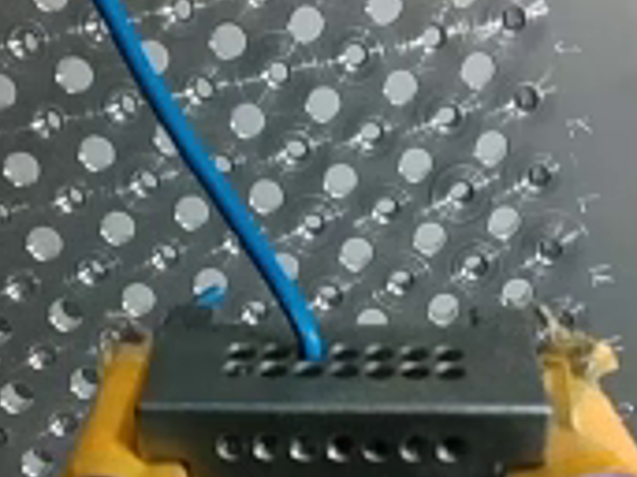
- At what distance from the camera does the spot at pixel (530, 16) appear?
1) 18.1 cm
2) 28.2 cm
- 2
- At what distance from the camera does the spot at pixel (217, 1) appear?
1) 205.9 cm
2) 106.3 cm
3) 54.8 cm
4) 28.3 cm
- 4
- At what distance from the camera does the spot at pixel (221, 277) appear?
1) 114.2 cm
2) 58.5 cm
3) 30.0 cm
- 3
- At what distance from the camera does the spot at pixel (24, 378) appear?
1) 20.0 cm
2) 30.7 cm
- 2
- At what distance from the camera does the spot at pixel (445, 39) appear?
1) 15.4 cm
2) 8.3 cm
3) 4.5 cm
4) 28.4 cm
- 4
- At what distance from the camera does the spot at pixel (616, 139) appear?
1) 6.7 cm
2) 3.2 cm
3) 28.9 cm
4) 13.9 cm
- 3
